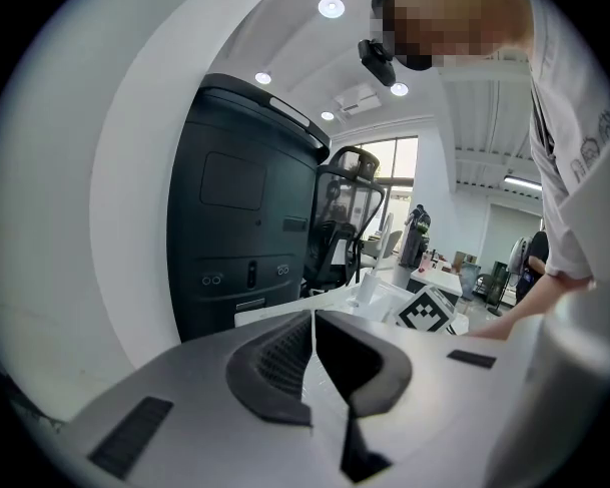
Query: Please report the distance between the lens and the spot at (390, 185).
Result: The spot at (390, 185) lies at roughly 430.3 centimeters from the camera.
Query: What's the distance from my viewpoint to the spot at (250, 240)?
Result: In camera coordinates, the spot at (250, 240) has a depth of 39.7 centimeters.
Query: In terms of distance to the camera, which is greater: the spot at (233, 153) or the spot at (235, 255)?
Result: Of the spot at (233, 153) and the spot at (235, 255), the one farther from the camera is the spot at (235, 255).
Query: In this image, which is closer: the spot at (423, 144) or the spot at (296, 254)?
Result: Between the spot at (423, 144) and the spot at (296, 254), the one more in the foreground is the spot at (296, 254).
